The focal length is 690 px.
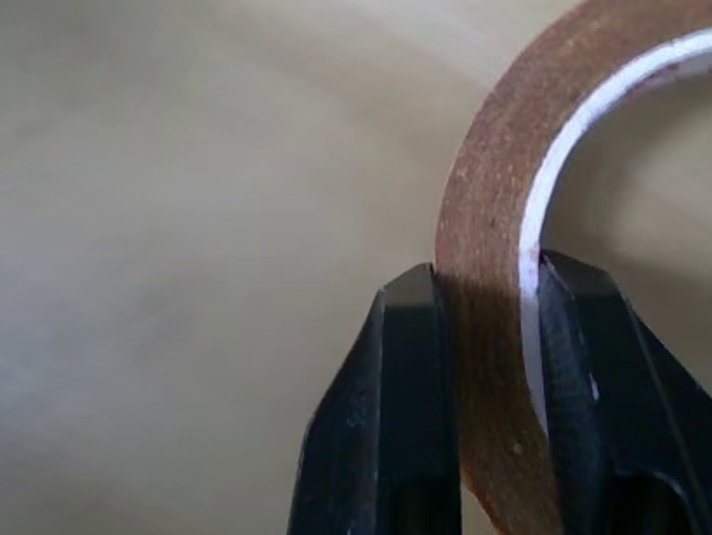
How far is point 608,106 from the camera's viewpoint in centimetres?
9.9

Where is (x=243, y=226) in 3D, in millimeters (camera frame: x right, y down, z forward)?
(-19, -7, 118)

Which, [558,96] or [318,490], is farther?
[558,96]

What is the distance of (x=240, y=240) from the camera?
0.385 ft

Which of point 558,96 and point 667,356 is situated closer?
point 667,356

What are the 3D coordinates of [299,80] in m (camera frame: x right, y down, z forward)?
(-0.010, -0.034, 0.124)

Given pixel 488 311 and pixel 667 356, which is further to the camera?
pixel 488 311

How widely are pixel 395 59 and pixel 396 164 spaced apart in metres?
0.020

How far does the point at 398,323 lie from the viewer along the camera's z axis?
3.03 inches

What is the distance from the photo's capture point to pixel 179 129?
0.123 m

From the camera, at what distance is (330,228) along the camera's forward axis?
0.117 metres

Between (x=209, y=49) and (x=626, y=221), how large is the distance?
0.081m

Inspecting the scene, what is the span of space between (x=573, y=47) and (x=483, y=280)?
4.0 centimetres

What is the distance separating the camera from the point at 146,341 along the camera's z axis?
11.4 cm

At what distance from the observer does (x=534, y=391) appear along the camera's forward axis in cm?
9.1

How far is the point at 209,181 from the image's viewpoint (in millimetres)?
120

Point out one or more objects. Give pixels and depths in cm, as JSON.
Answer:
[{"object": "yellow-brown tape", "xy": [659, 33], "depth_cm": 10.0}]

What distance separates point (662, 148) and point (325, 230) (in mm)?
60
